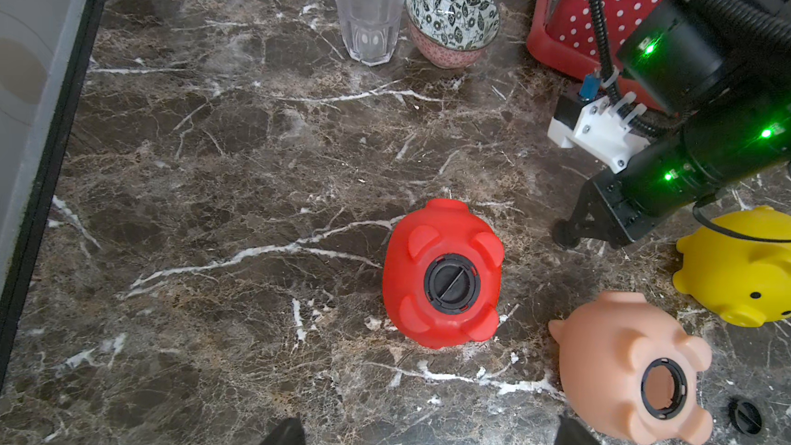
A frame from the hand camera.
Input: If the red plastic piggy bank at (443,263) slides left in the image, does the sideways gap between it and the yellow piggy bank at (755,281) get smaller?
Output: no
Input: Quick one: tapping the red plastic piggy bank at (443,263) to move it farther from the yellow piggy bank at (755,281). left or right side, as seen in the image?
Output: right
